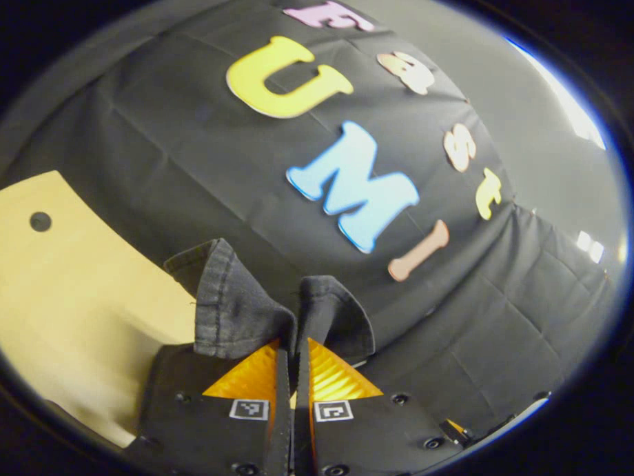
**For my depth test, please say which of the surface at <340, 202> and the surface at <422, 279> is the farther object.**
the surface at <422, 279>

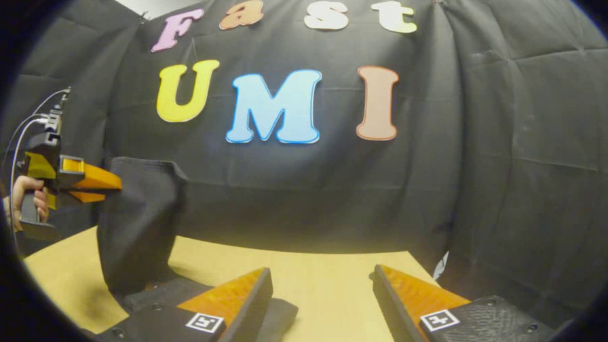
**For my depth test, please say which of the surface at <412, 317> and the surface at <276, 204> is the farther object.**
the surface at <276, 204>

